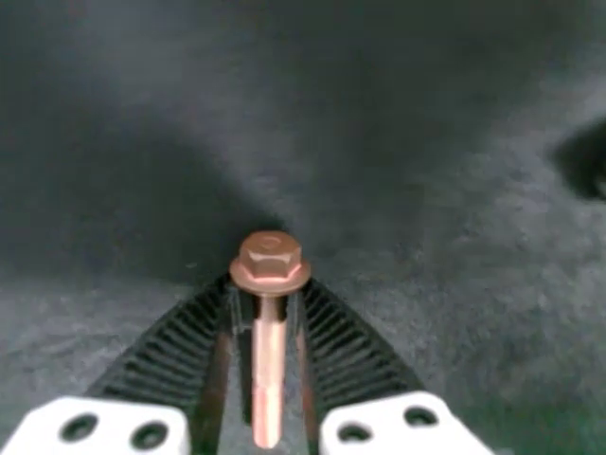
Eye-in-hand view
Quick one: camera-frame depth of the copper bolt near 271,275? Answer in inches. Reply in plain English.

The camera is 4.2 inches from the copper bolt near 271,275.

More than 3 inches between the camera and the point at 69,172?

yes

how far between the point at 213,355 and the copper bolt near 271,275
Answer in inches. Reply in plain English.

That's roughly 1.0 inches.

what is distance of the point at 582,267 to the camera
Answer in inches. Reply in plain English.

It's roughly 4.8 inches from the lens.

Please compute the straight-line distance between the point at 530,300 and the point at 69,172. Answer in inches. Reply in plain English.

Close to 5.2 inches.

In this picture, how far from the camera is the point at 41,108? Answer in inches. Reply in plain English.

4.1 inches or so.

